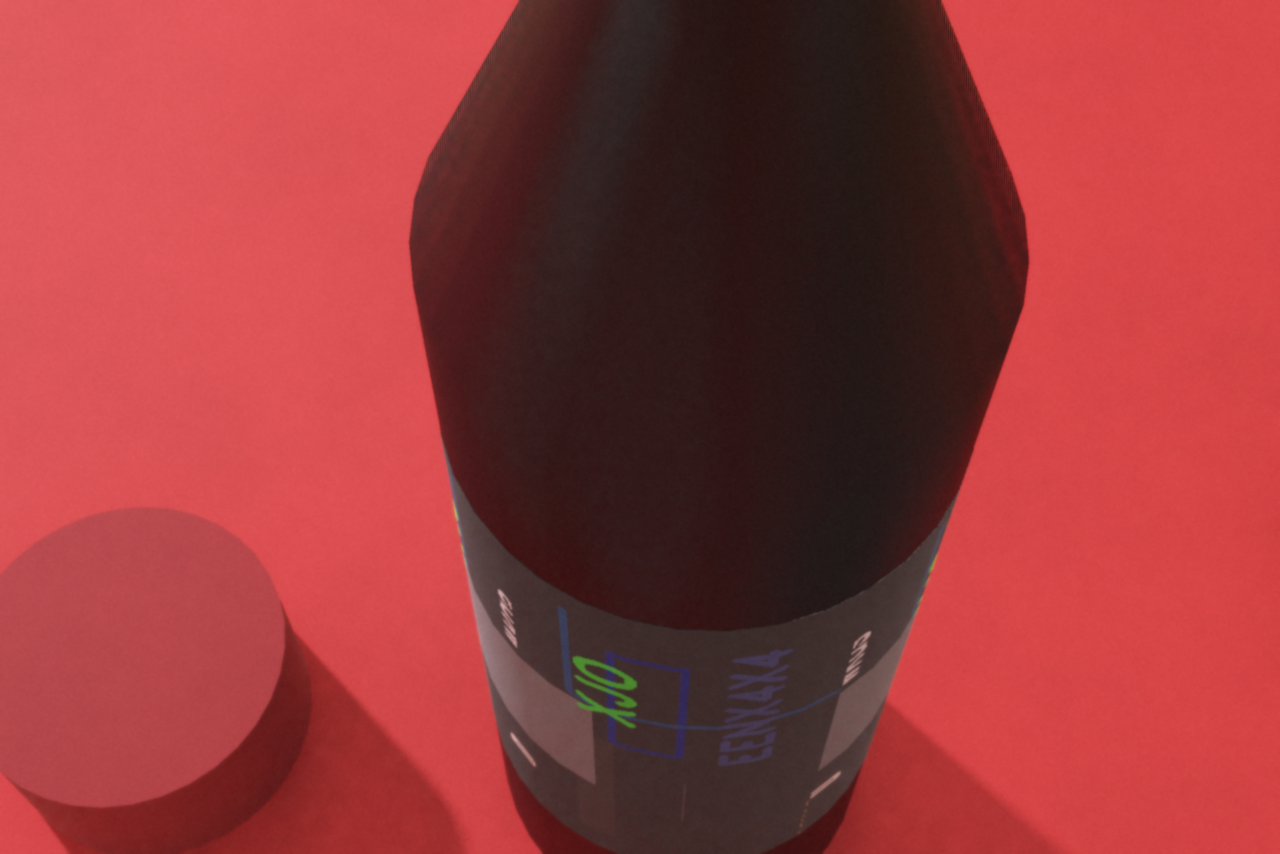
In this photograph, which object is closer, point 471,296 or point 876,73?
point 876,73

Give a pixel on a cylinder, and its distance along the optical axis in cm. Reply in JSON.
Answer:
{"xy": [147, 681], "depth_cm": 34.8}

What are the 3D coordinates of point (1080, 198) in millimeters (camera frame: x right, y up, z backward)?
(113, 58, -450)

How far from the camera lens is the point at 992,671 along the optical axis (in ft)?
1.266

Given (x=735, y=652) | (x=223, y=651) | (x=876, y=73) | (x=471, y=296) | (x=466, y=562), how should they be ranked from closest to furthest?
(x=876, y=73) → (x=471, y=296) → (x=735, y=652) → (x=466, y=562) → (x=223, y=651)

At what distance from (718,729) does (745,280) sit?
0.331ft

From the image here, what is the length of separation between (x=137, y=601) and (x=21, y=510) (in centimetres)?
6.5

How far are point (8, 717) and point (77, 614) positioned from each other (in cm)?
2.4

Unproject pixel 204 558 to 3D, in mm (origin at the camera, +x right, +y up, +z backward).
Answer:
(-89, -27, -361)

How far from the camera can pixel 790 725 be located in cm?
26.6

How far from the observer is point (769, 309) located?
0.596 ft

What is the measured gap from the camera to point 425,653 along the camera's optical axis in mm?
387

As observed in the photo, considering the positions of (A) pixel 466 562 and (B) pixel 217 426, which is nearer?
(A) pixel 466 562

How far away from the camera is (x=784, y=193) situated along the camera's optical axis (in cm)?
17.4

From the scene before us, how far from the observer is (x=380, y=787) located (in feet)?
1.221

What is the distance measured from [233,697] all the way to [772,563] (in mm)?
169

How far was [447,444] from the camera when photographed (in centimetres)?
23.3

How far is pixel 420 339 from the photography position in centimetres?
42.8
